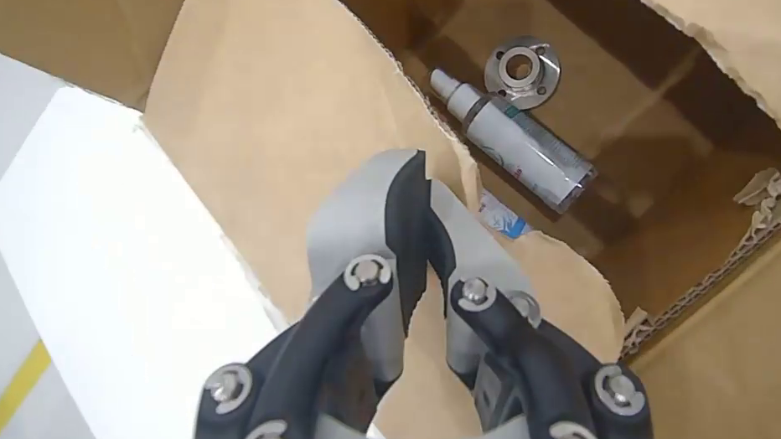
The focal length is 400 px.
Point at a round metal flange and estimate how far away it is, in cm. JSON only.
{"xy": [524, 70], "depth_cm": 30.2}
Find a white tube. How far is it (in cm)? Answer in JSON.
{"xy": [511, 136], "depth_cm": 27.1}
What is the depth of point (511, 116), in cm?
27.4
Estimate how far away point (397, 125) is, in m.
0.135
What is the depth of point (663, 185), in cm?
27.4
